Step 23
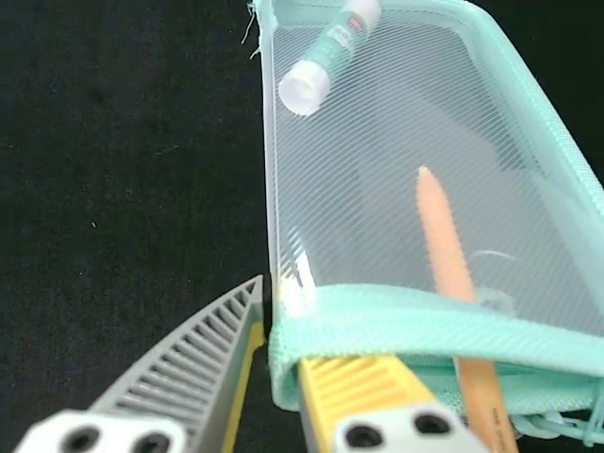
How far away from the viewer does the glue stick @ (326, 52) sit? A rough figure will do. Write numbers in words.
twenty centimetres

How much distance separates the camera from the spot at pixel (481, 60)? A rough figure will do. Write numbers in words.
twenty-two centimetres

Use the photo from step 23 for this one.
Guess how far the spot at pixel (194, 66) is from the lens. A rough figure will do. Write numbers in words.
twenty-three centimetres

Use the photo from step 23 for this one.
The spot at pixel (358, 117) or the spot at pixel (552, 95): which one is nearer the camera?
the spot at pixel (358, 117)

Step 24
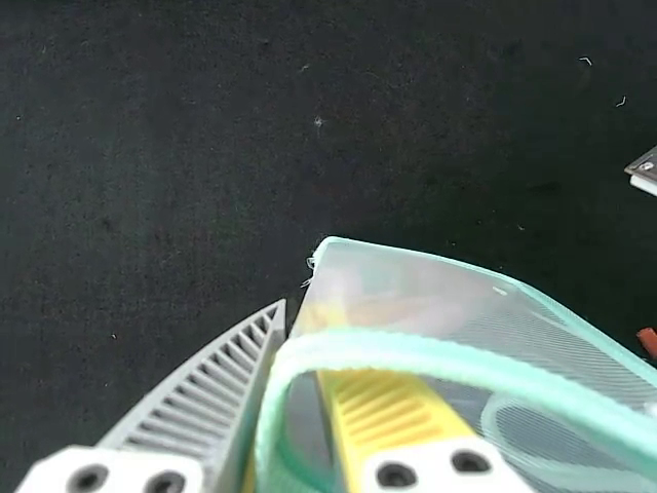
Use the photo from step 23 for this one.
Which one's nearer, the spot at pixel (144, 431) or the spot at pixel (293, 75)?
the spot at pixel (144, 431)

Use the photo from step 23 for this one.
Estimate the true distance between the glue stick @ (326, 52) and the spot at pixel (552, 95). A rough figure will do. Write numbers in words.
fourteen centimetres

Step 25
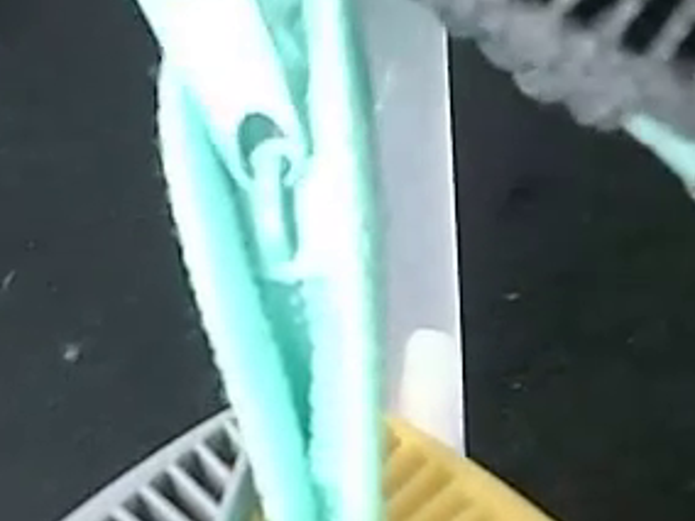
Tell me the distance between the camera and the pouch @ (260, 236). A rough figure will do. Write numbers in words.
ten centimetres

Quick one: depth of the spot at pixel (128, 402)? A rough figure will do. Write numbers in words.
thirty-one centimetres

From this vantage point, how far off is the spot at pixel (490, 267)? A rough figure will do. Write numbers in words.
twenty-nine centimetres

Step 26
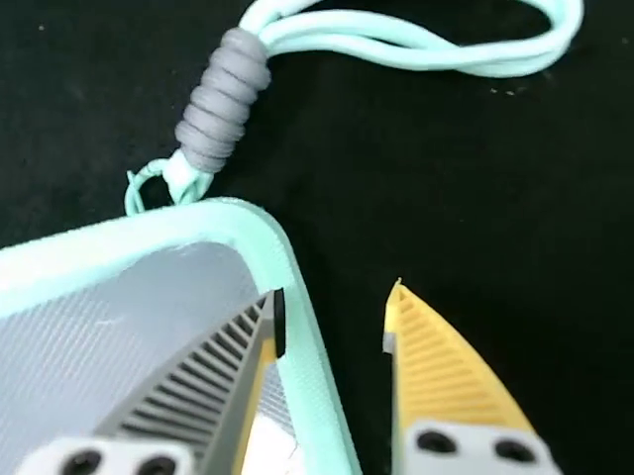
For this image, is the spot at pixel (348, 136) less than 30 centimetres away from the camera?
yep

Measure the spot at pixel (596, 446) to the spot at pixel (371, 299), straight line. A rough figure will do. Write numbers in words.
eight centimetres

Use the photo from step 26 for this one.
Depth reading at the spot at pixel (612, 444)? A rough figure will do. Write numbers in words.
fourteen centimetres

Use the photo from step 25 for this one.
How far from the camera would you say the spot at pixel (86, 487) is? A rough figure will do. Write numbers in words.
thirty centimetres

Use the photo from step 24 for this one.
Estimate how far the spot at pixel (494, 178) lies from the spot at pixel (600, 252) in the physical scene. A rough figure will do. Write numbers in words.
seven centimetres

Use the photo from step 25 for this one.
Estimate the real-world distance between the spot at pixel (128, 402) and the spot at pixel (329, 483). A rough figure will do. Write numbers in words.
twenty-one centimetres

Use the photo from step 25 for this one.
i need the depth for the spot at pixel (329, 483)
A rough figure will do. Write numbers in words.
eleven centimetres

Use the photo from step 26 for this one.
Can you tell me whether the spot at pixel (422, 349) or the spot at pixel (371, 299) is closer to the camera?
the spot at pixel (422, 349)

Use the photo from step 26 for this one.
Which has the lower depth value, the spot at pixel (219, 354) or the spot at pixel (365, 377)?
the spot at pixel (219, 354)

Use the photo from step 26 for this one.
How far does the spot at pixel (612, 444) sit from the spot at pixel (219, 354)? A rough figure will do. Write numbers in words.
twelve centimetres

